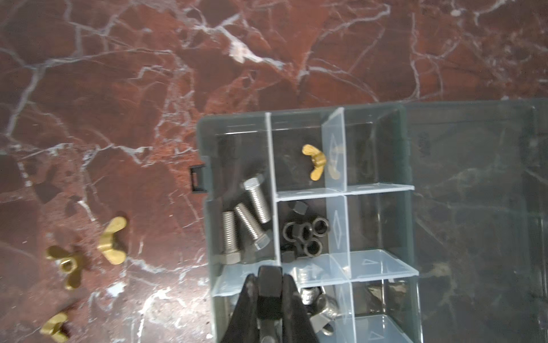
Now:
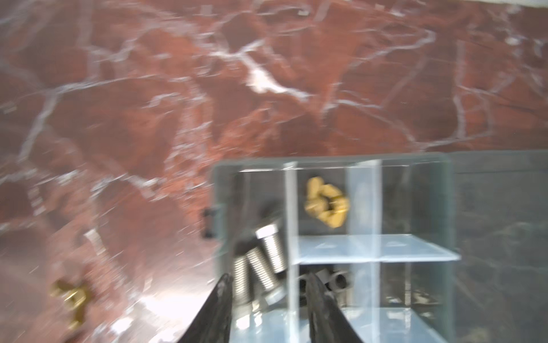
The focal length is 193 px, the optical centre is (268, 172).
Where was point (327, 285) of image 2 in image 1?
[309, 229]
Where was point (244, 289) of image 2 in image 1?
[232, 240]
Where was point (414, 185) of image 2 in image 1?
[380, 139]
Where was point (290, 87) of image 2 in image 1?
[268, 57]
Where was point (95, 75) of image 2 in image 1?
[80, 49]
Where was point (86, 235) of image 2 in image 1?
[77, 204]
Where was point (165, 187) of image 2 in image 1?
[155, 153]
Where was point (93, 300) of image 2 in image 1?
[88, 266]
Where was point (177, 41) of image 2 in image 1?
[160, 17]
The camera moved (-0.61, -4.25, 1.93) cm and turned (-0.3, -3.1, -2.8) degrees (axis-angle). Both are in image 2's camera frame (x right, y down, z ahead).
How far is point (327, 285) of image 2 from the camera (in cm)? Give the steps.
Match in image 1: (309, 229)
Lens distortion: small, but non-square pixels can throw off triangulation
Estimated depth ≈ 19.8 cm
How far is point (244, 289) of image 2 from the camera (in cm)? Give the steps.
Match in image 1: (232, 240)
Lens distortion: small, but non-square pixels can throw off triangulation
Estimated depth ≈ 19.2 cm
